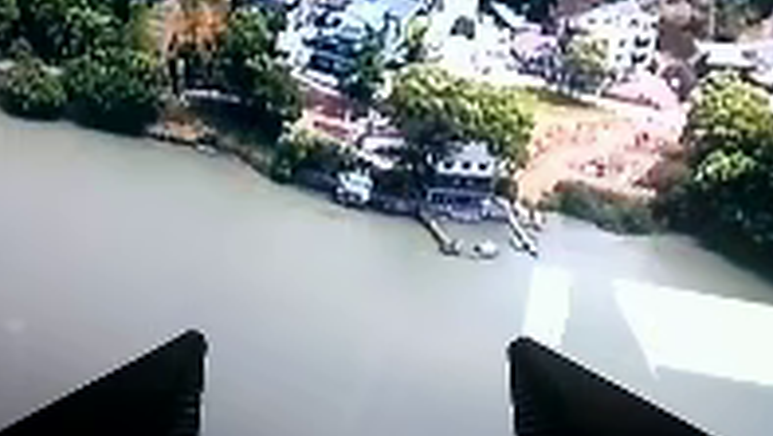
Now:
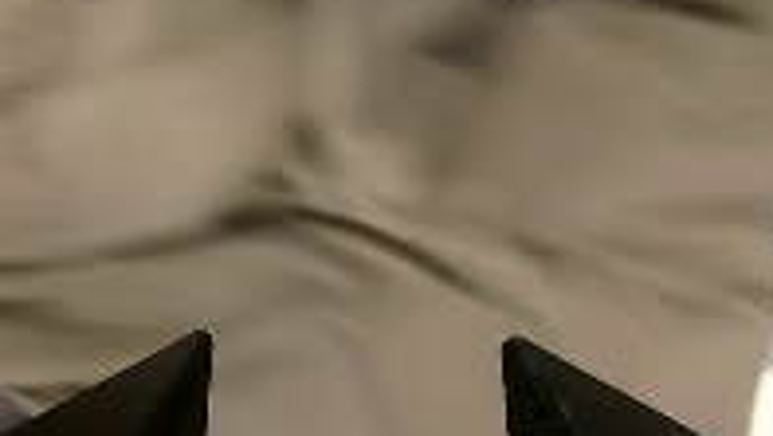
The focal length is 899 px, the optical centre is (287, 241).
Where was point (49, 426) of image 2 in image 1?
on the gripper
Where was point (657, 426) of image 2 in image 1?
on the gripper
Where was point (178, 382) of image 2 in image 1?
on the gripper
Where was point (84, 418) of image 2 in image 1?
on the gripper
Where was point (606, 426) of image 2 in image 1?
on the gripper
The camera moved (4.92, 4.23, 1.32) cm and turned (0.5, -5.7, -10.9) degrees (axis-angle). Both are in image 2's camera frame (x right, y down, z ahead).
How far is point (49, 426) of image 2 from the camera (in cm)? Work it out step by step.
Match in image 1: it moves with the camera, so can't triangulate
Depth by eye ≈ 12.8 cm
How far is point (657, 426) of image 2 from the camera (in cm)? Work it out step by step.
Match in image 1: it moves with the camera, so can't triangulate
Depth by eye ≈ 13.3 cm
